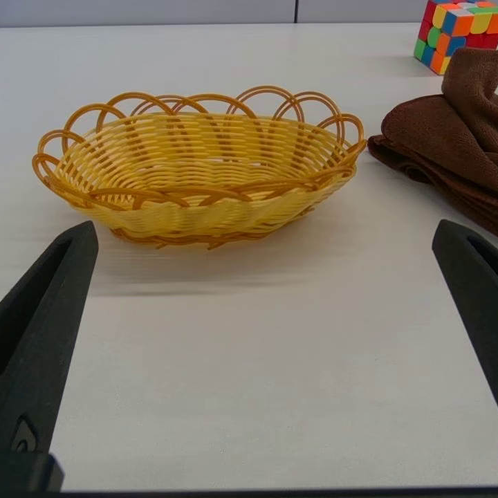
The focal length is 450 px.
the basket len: 6.6 inches.
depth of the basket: 11.7 inches.
